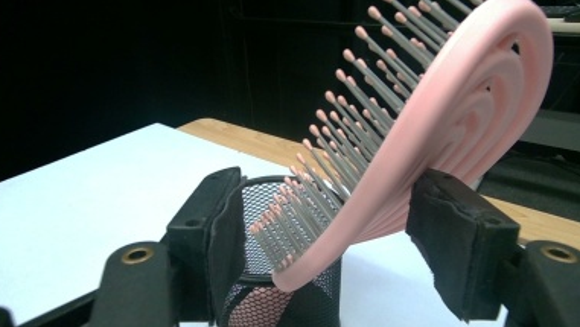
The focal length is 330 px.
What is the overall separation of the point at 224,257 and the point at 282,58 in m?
1.468

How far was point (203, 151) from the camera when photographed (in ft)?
1.580

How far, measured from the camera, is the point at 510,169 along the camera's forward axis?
5.441ft

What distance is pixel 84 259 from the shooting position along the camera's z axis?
11.90 inches

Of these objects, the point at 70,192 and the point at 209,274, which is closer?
the point at 209,274

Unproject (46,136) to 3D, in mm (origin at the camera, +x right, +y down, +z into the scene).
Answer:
(-743, -83, 1026)

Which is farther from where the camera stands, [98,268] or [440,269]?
[98,268]

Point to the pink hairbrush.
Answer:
[434, 131]

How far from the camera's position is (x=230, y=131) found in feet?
1.910

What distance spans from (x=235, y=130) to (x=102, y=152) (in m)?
0.207

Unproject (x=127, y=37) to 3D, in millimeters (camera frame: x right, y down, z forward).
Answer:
(-554, -430, 1145)

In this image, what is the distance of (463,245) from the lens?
2.81 inches

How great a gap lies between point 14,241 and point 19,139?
833 millimetres

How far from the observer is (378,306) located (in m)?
0.241

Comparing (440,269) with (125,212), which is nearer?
(440,269)

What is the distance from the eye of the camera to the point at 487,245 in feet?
0.218

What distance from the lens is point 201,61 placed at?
138.7cm

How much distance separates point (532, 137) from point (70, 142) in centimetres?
174.6
